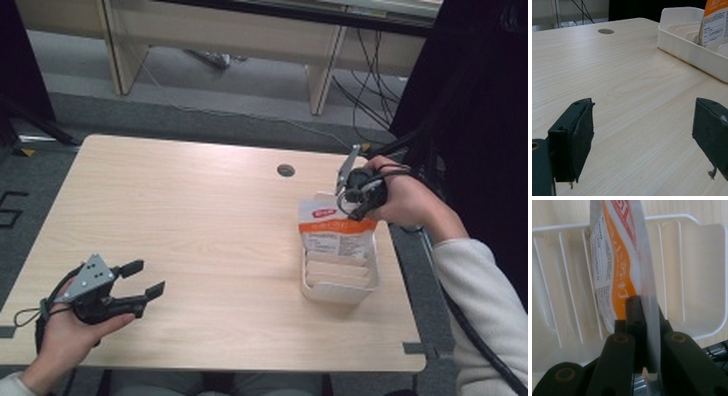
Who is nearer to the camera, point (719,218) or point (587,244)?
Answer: point (587,244)
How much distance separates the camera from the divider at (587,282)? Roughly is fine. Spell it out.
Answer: two hundred fifty-five millimetres
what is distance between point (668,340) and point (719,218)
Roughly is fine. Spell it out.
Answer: two hundred eighty-seven millimetres
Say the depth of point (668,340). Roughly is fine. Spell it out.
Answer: seventy-two millimetres
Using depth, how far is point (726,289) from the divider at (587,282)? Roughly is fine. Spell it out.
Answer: one hundred seventy-nine millimetres
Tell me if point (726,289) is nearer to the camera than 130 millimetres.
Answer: no
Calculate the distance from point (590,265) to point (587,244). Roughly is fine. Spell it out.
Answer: twenty-nine millimetres
